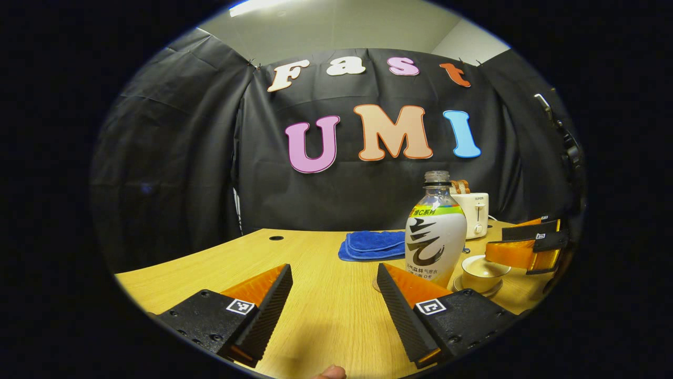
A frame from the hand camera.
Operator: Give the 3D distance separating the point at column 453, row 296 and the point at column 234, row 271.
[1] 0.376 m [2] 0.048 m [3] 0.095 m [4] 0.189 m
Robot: [1]
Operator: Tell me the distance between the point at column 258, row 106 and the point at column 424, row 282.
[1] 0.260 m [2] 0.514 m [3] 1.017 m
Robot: [3]
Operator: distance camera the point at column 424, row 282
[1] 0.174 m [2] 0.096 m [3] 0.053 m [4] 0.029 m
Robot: [2]
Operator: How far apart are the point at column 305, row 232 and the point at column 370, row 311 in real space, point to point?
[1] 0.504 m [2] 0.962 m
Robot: [1]
